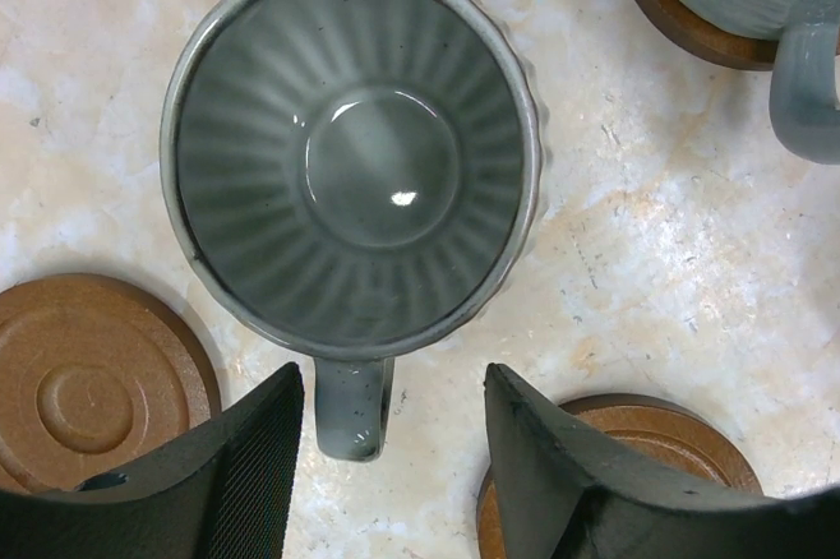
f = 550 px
In the gripper's forward direction, the gap from the tips to the ribbed grey mug at (354, 166) measures 3 inches.
